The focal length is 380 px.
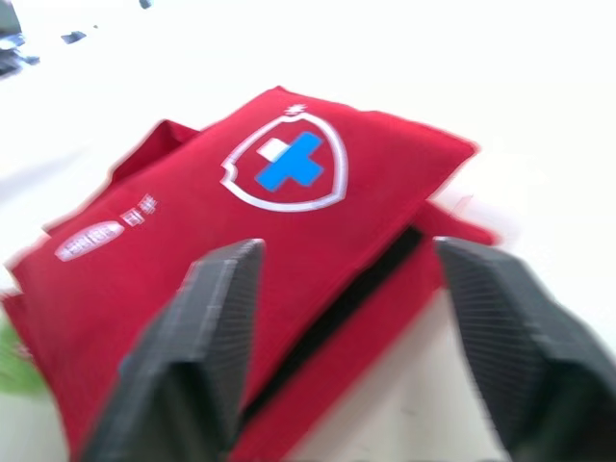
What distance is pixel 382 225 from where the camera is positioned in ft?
0.464

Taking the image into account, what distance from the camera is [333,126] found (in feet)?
0.590

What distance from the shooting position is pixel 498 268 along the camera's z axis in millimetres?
74

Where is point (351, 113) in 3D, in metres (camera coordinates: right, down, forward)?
(0.020, -0.057, 0.182)

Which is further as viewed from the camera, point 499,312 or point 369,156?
point 369,156

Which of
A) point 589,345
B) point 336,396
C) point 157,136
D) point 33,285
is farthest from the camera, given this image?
point 157,136

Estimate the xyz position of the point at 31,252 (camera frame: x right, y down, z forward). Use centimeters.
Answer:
(-14.4, 1.1, 19.2)

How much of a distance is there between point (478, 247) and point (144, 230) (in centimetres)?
15.3

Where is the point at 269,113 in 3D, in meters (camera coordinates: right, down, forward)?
(-0.022, -0.064, 0.203)

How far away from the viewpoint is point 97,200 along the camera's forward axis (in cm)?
21.2

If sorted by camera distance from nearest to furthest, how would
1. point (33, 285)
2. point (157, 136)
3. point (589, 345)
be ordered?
1. point (589, 345)
2. point (33, 285)
3. point (157, 136)

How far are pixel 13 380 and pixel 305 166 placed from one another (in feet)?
0.608

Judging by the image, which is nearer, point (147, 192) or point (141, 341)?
point (141, 341)

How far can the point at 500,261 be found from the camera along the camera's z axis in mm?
76

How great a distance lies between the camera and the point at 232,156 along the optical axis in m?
0.192

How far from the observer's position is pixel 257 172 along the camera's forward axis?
179mm

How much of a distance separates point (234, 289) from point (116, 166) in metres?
0.208

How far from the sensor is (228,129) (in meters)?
0.207

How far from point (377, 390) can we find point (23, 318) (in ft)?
0.535

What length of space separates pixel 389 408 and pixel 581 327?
0.276 ft

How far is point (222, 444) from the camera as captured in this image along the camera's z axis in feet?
0.227

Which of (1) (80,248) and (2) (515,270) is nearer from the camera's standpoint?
(2) (515,270)

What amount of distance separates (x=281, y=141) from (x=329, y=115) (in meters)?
0.027
